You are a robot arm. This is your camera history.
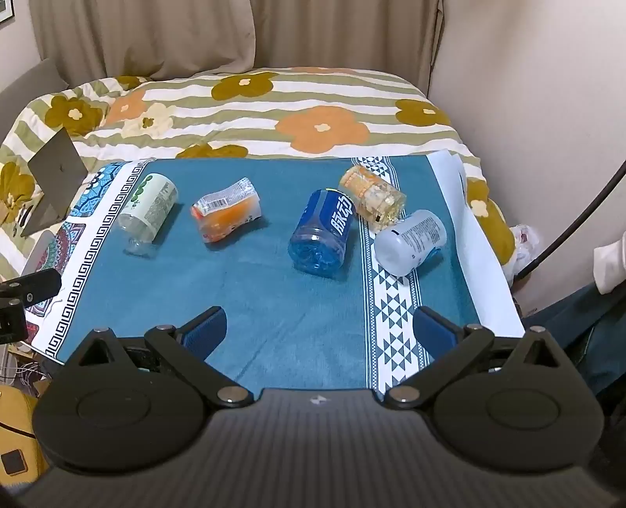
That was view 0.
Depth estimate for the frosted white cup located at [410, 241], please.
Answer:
about 12.4 inches
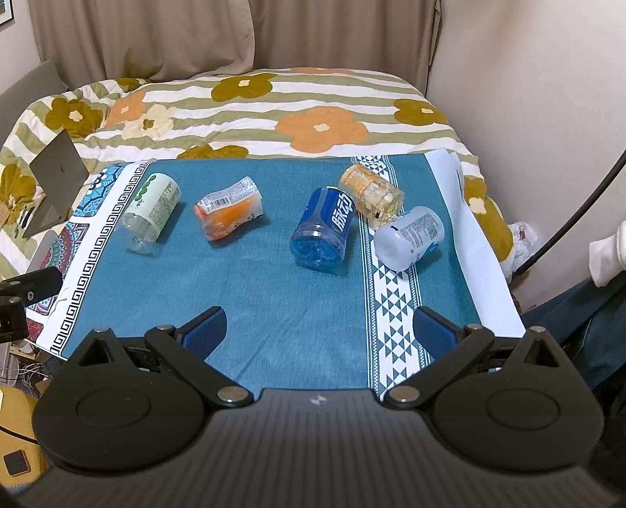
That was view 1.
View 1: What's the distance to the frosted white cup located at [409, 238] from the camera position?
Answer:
about 12.8 inches
